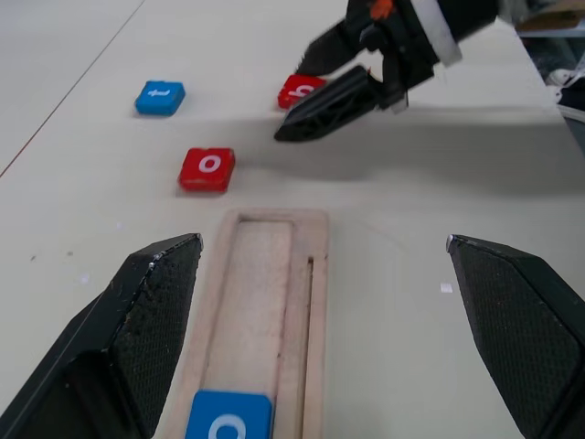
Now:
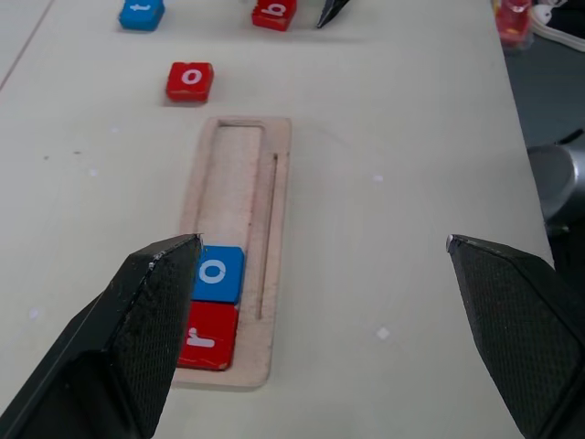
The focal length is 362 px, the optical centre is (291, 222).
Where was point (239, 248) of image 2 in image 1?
[264, 396]
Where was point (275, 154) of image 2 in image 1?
[310, 257]
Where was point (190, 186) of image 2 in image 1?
[202, 299]
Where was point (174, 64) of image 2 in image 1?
[190, 150]
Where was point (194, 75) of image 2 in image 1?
[212, 162]
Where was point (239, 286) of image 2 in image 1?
out of view
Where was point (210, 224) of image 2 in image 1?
[227, 355]
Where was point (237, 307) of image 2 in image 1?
out of view
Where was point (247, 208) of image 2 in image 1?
[275, 333]
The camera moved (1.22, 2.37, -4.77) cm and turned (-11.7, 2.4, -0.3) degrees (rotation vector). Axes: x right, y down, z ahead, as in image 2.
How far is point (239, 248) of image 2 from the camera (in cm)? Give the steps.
Match in image 1: (264, 396)
Lens distortion: small
Without the rotation = (264, 396) rotated by (11.7, -2.4, 0.3) degrees = (250, 312)
Shift in y = 312 - 248 = 64 px
Pixels from centre = 312 - 222 = 90 px
Depth = (focal length * move down - pixels from centre * move ahead) / shift = (362 * 2.37 - 90 * (-4.77)) / 64 = (857.94 - (-429.3)) / 64 = 1287.24 / 64 = 20.1 cm
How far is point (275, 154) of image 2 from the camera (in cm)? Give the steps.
Match in image 1: (310, 257)
Lens distortion: small
Without the rotation = (310, 257) rotated by (11.7, -2.4, 0.3) degrees = (295, 183)
Shift in y = 183 - 154 = 29 px
Pixels from centre = 183 - 222 = -39 px
Depth = (focal length * move down - pixels from centre * move ahead) / shift = (362 * 2.37 - (-39) * (-4.77)) / 29 = (857.94 - 186.03) / 29 = 671.91 / 29 = 23.2 cm
